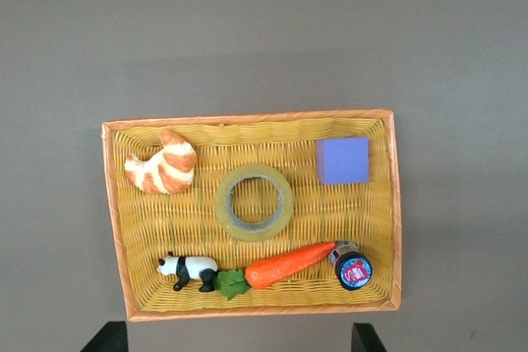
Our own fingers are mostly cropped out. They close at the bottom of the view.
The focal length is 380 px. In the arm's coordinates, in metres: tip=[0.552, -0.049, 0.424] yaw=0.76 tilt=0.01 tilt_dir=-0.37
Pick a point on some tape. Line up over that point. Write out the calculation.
Tape: pixel (244, 231)
Going straight down, the gripper lands at: (256, 215)
Error right in the image ≈ -0.017 m
Error up in the image ≈ -0.016 m
Image right, in the arm's axes = (cos(yaw), sin(yaw)) = (cos(0.76), sin(0.76)) = (0.725, 0.689)
Image up, in the arm's axes = (-sin(yaw), cos(yaw)) = (-0.689, 0.725)
Move = error right × image right + error up × image up = -0.017 × (0.725, 0.689) + (-0.016) × (-0.689, 0.725) = (-0.001, -0.023) m
New position = tip + move = (0.552, -0.049) + (-0.001, -0.023) = (0.551, -0.072) m
Distance to move = √((-0.001)² + (-0.023)²) = 0.023 m
Lined up already (within 0.02 m)? 0.023 ≥ 0.02, so no
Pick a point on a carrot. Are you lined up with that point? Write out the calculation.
Carrot: pixel (265, 271)
Going straight down, the gripper lands at: (256, 215)
Error right in the image ≈ 0.013 m
Error up in the image ≈ -0.080 m
Image right, in the arm's axes = (cos(yaw), sin(yaw)) = (cos(0.76), sin(0.76)) = (0.725, 0.689)
Image up, in the arm's axes = (-sin(yaw), cos(yaw)) = (-0.689, 0.725)
Move = error right × image right + error up × image up = 0.013 × (0.725, 0.689) + (-0.080) × (-0.689, 0.725) = (0.065, -0.049) m
New position = tip + move = (0.552, -0.049) + (0.065, -0.049) = (0.617, -0.098) m
Distance to move = √(0.065² + (-0.049)²) = 0.081 m
Lined up (within 0.02 m)? 0.081 ≥ 0.02, so no
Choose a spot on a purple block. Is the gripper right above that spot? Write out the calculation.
Purple block: pixel (342, 163)
Going straight down, the gripper lands at: (256, 215)
Error right in the image ≈ 0.119 m
Error up in the image ≈ 0.077 m
Image right, in the arm's axes = (cos(yaw), sin(yaw)) = (cos(0.76), sin(0.76)) = (0.725, 0.689)
Image up, in the arm's axes = (-sin(yaw), cos(yaw)) = (-0.689, 0.725)
Move = error right × image right + error up × image up = 0.119 × (0.725, 0.689) + 0.077 × (-0.689, 0.725) = (0.033, 0.138) m
New position = tip + move = (0.552, -0.049) + (0.033, 0.138) = (0.585, 0.089) m
Distance to move = √(0.033² + 0.138²) = 0.142 m
Lined up (within 0.02 m)? 0.142 ≥ 0.02, so no
